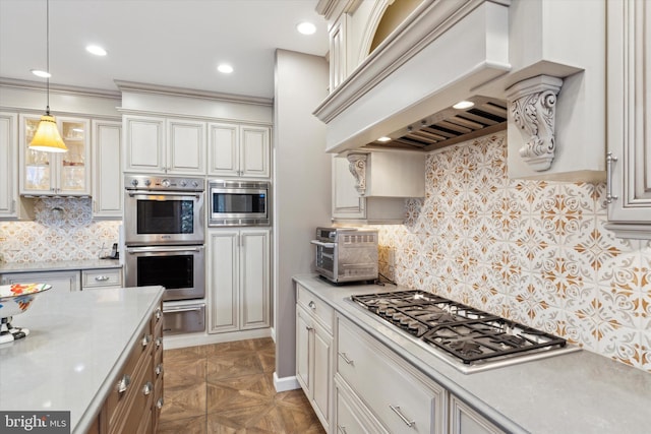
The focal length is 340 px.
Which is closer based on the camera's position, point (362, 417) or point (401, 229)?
point (362, 417)

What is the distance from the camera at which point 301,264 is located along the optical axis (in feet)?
8.84

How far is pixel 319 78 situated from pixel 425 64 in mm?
1795

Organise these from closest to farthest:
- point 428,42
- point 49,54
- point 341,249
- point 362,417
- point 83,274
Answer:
point 428,42 < point 362,417 < point 341,249 < point 49,54 < point 83,274

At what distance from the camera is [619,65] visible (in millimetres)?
818

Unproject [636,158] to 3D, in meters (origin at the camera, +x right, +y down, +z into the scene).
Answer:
(0.71, -0.13, 0.78)

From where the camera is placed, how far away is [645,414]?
0.80m

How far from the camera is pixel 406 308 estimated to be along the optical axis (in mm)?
1655

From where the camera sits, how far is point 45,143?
6.91 feet

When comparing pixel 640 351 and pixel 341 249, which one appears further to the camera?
pixel 341 249

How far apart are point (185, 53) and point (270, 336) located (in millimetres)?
2926

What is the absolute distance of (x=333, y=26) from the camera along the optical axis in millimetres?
2121

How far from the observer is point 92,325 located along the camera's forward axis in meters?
1.44

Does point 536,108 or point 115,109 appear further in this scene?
point 115,109

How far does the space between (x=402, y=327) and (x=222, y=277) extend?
267cm

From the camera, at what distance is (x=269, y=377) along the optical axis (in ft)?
9.53

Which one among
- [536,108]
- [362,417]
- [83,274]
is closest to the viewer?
[536,108]

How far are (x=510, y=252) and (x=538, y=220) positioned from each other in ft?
0.63

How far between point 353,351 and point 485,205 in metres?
0.93

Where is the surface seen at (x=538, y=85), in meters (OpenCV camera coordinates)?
(0.55, -0.34, 0.88)

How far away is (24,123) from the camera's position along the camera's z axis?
130 inches

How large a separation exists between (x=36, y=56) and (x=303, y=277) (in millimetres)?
2850

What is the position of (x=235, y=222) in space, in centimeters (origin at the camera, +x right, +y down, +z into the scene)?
(-96, 5, 366)
